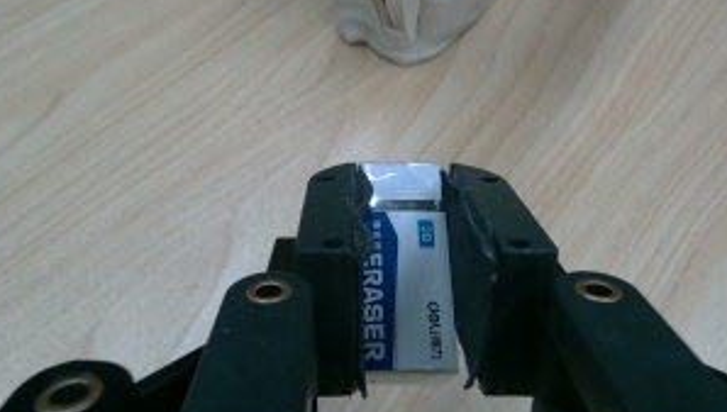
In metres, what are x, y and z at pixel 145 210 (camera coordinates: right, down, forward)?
(-0.072, 0.002, 0.175)

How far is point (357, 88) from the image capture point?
0.212 m

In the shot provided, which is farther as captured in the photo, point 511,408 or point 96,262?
point 96,262

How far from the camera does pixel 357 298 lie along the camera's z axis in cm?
8.3

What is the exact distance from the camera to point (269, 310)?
0.072 metres

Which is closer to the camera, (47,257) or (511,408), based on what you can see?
(511,408)

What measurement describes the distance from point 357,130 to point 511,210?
11.3 cm

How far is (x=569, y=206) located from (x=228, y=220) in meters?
0.114

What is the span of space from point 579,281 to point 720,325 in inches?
4.14

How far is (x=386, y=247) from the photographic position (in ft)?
0.358

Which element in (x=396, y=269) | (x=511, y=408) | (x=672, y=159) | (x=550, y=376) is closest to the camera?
(x=550, y=376)

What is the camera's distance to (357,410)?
0.137 metres

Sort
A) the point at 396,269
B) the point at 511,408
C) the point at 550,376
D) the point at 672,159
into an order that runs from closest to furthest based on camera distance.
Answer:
the point at 550,376 < the point at 396,269 < the point at 511,408 < the point at 672,159

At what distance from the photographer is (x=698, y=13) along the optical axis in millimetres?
243

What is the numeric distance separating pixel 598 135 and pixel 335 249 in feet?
0.497

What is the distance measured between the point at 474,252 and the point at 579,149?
0.123 meters

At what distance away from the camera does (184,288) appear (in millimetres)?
158

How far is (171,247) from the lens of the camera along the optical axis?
0.548ft

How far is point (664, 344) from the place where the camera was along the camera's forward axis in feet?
0.211

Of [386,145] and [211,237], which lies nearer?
[211,237]

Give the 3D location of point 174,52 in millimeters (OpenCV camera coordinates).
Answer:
(-80, -65, 226)

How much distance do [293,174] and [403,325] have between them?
0.098 meters

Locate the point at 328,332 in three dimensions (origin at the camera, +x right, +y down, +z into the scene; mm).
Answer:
(-6, 20, 83)
